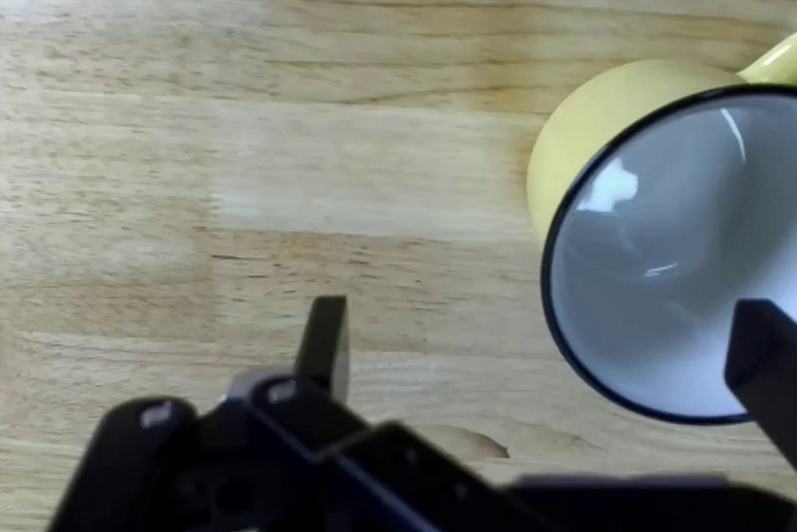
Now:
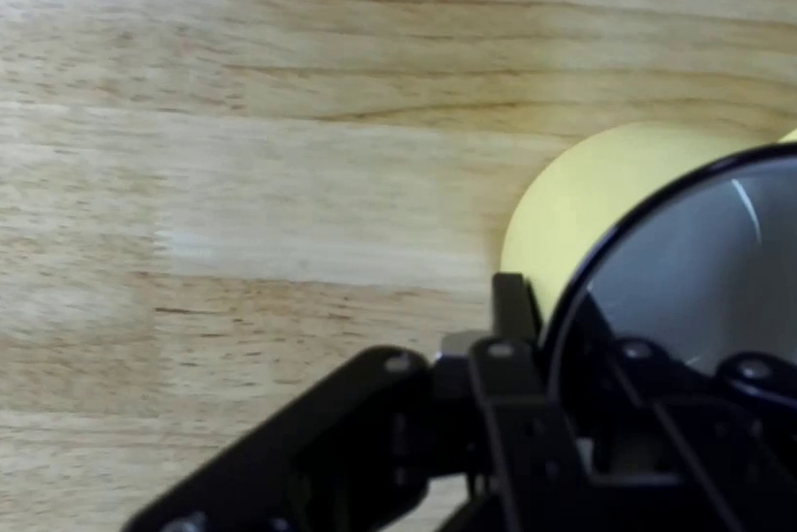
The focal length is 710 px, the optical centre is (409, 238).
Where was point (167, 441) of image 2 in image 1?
[221, 361]
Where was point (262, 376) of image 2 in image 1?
[297, 309]
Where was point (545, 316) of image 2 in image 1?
moved
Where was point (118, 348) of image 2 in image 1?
[184, 287]
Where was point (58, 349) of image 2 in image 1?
[137, 288]
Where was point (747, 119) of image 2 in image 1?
hidden
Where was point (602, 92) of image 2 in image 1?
[572, 77]
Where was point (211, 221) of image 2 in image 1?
[255, 185]
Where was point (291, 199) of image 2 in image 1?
[318, 167]
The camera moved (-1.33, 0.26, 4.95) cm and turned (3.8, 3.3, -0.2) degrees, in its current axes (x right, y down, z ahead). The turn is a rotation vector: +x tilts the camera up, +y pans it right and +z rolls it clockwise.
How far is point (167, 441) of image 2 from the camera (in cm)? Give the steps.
Match in image 1: (221, 361)
Lens distortion: small
With the camera's turn undone = (221, 361) rotated by (-3.8, -3.3, 0.2) degrees = (173, 412)
Shift in y = 412 - 441 = -29 px
Pixels from centre = 412 - 238 = 174 px
Depth = (focal length * move down - pixels from centre * move ahead) / shift = (710 * 0.26 - 174 * 4.95) / (-29) = (184.6 - 861.3) / (-29) = -676.7 / (-29) = 23.3 cm
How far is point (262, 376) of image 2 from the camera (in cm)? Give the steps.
Match in image 1: (297, 309)
Lens distortion: small
With the camera's turn undone = (297, 309) rotated by (-3.8, -3.3, 0.2) degrees = (253, 358)
Shift in y = 358 - 376 = -18 px
Pixels from centre = 358 - 238 = 120 px
Depth = (focal length * move down - pixels from centre * move ahead) / shift = (710 * 0.26 - 120 * 4.95) / (-18) = (184.6 - 594) / (-18) = -409.4 / (-18) = 22.7 cm
